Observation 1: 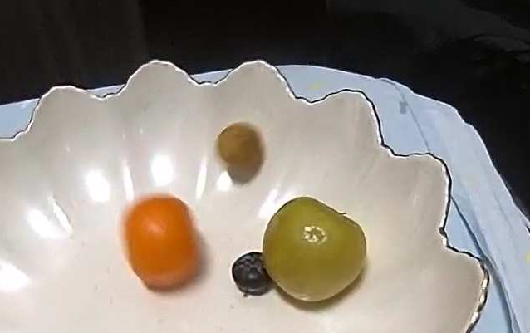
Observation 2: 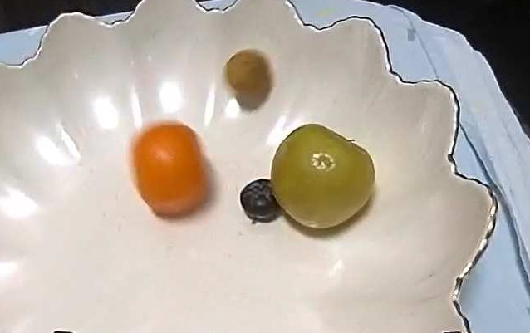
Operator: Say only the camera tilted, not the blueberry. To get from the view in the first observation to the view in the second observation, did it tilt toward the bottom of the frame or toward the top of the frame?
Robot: toward the bottom of the frame
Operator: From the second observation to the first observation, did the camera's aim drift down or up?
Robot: up
